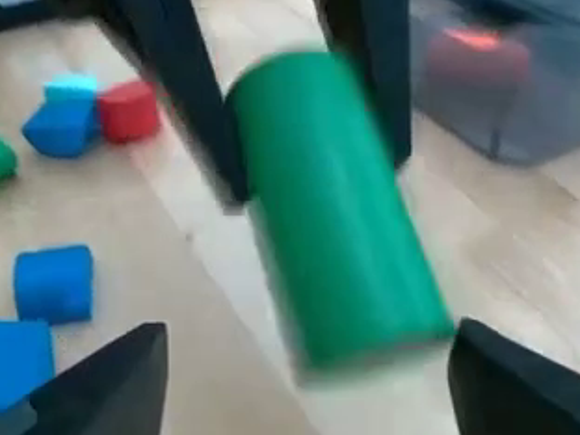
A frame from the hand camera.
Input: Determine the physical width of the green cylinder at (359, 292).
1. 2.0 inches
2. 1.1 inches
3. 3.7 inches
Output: 2
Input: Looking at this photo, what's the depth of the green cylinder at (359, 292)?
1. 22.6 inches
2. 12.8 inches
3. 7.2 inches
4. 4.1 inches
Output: 4
